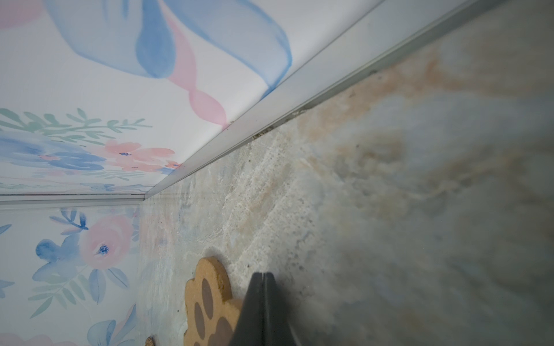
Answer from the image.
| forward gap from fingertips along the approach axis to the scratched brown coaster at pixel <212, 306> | 2.0 centimeters |
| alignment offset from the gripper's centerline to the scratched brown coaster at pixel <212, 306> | left by 3.3 centimeters and down by 5.1 centimeters |
